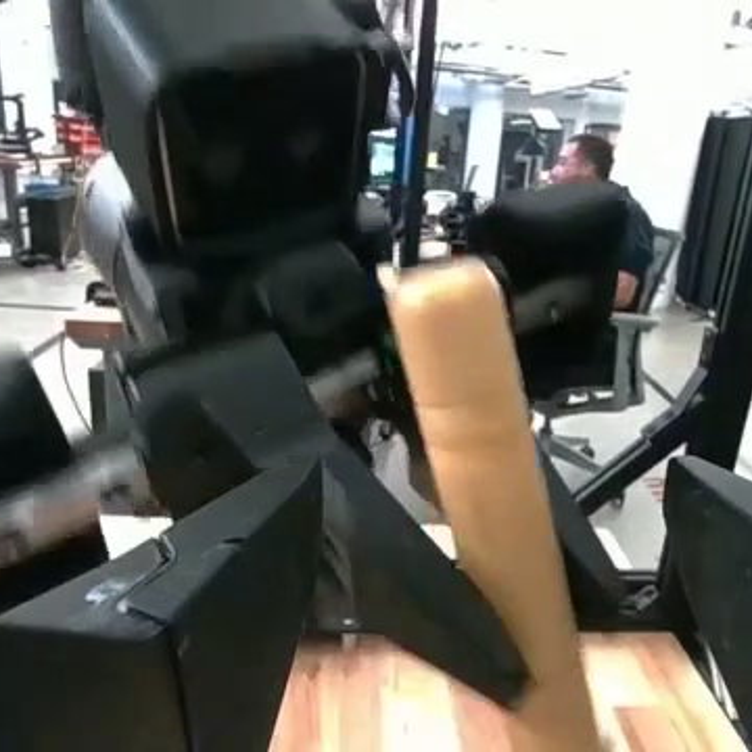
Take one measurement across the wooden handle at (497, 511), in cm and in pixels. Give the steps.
Physical span ~ 1.6 cm
Edge pixels: (450, 522), (546, 500)
Span in pixels = sqrt((546 - 450)**2 + (522 - 500)**2) = 98 px
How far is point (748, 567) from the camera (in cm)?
8.3
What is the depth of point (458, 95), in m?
4.79
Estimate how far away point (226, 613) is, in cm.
6.8
